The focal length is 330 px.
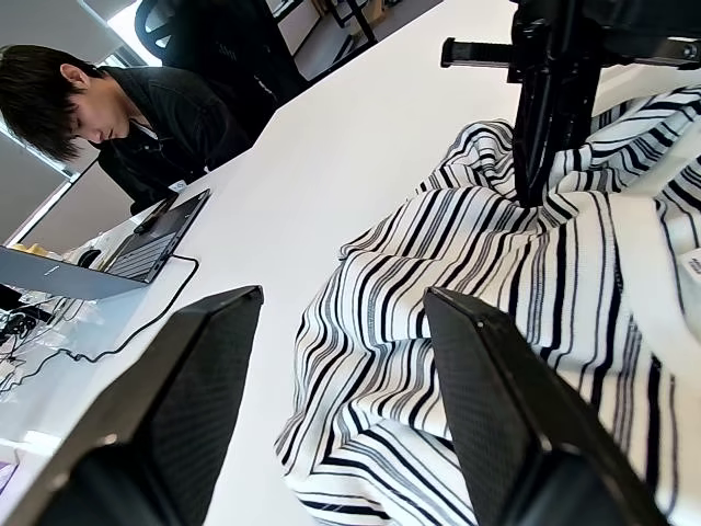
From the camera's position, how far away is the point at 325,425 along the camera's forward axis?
0.19 m

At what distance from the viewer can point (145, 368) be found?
59mm

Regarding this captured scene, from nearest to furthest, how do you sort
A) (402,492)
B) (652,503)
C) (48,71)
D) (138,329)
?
(652,503)
(402,492)
(138,329)
(48,71)

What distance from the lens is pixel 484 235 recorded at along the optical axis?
0.690ft

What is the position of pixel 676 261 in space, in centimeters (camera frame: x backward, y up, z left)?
(-14.4, 0.9, -14.1)

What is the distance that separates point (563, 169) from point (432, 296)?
155mm

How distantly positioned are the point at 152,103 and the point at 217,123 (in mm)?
168

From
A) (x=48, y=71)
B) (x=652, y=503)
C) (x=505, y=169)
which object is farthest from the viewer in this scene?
(x=48, y=71)

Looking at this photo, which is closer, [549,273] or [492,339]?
[492,339]

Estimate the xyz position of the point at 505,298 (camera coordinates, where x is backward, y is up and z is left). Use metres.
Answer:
(-0.165, -0.008, -0.076)

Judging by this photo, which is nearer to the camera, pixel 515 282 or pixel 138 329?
pixel 515 282

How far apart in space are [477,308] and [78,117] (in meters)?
1.10

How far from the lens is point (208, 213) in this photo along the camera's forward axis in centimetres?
66.1

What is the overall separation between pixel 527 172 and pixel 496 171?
0.157 ft

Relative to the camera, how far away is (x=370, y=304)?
20.4cm

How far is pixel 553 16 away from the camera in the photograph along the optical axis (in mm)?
160

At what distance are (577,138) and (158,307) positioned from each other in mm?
561

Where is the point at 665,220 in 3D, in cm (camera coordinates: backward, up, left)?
(-15.4, 2.9, -14.6)

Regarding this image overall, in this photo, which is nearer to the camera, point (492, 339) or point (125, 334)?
point (492, 339)

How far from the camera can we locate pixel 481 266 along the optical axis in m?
0.19

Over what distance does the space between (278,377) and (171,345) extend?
0.21m

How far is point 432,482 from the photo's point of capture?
14.8 cm

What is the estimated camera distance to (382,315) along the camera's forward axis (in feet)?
0.65
